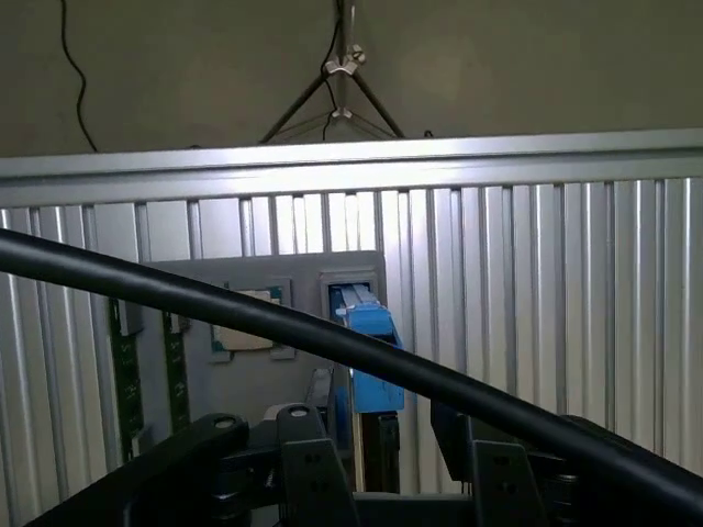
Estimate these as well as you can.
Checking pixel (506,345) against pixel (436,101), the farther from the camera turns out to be pixel (436,101).
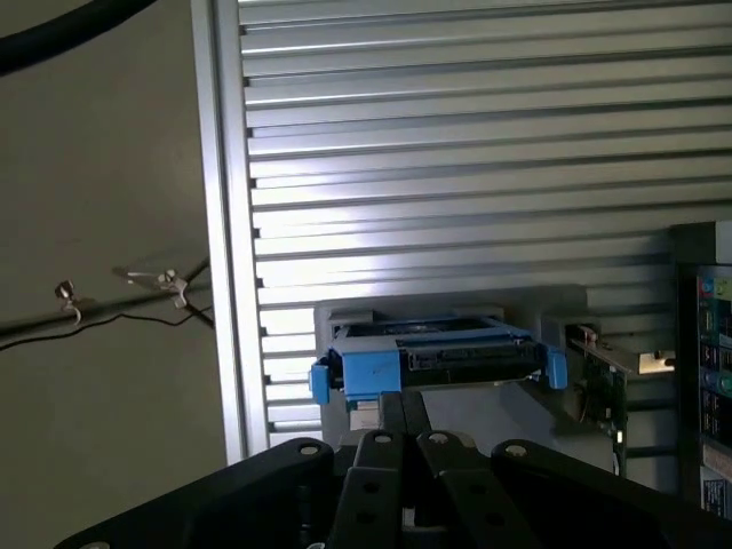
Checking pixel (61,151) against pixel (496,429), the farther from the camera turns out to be pixel (61,151).
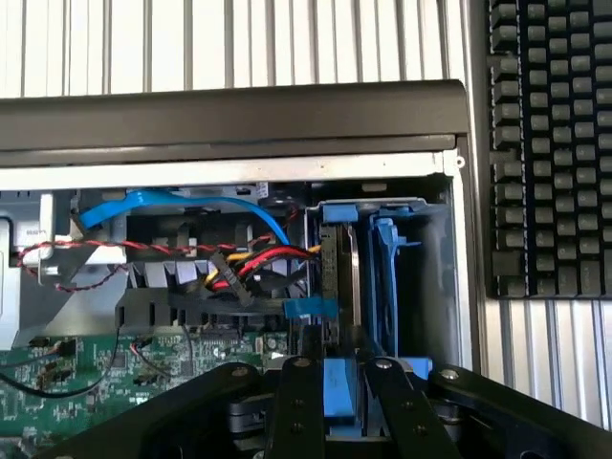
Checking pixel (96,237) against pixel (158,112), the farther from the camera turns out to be pixel (96,237).
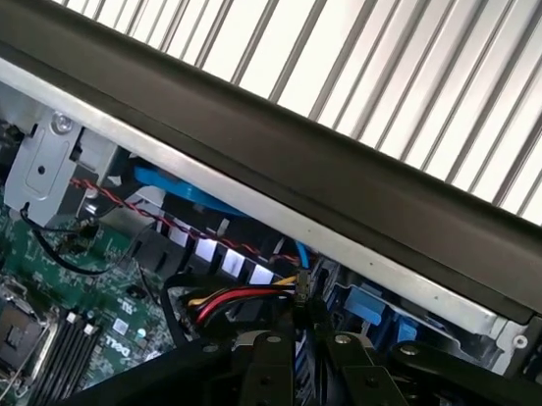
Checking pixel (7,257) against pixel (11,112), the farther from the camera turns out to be pixel (7,257).
